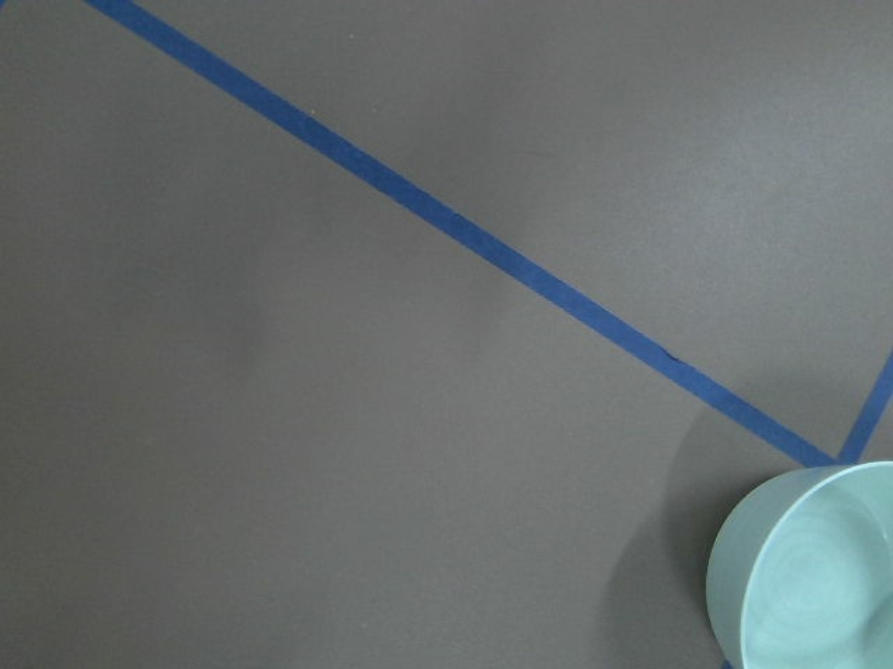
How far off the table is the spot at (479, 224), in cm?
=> 0.0 cm
